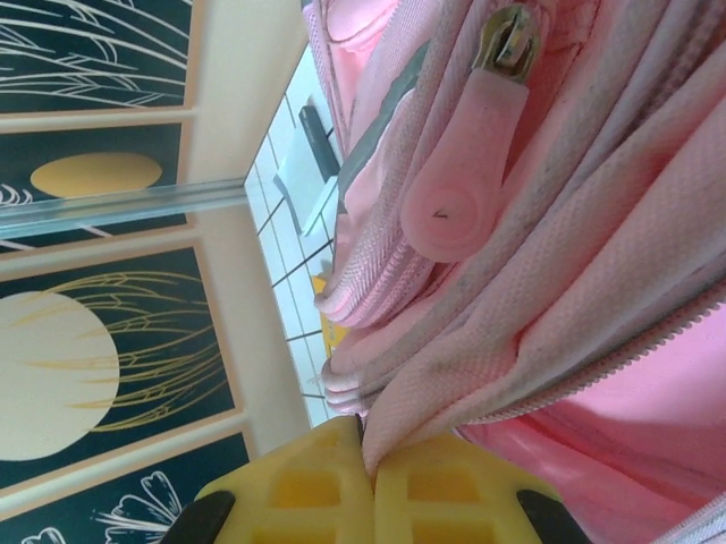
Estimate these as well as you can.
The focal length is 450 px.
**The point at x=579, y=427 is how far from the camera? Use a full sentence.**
The distance from the camera to the point at x=579, y=427 is 0.218 m.

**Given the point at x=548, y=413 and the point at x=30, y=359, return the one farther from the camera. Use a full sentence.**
Between the point at x=30, y=359 and the point at x=548, y=413, the one that lies farther from the camera is the point at x=30, y=359.

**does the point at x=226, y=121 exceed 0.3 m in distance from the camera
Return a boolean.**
True

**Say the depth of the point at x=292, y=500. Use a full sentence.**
Seen from the camera, the point at x=292, y=500 lies at a depth of 0.071 m.

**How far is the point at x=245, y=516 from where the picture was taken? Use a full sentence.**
The z-distance from the camera to the point at x=245, y=516 is 0.057 m.

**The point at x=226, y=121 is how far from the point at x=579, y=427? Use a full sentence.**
Going straight from the point at x=579, y=427 to the point at x=226, y=121 covers 0.597 m.

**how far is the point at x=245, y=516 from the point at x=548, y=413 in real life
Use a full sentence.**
The 3D distance between the point at x=548, y=413 and the point at x=245, y=516 comes to 0.209 m.

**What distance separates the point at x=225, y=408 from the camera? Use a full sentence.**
Measured from the camera, the point at x=225, y=408 is 0.788 m away.

